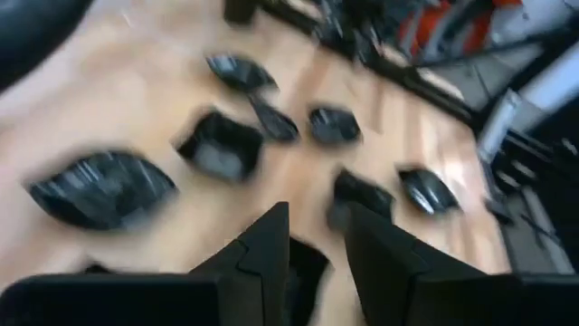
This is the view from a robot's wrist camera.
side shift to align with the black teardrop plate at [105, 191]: Left 17.3 centimetres
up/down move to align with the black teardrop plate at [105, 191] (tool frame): Down 5.2 centimetres
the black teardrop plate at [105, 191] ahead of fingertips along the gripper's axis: 13.4 centimetres
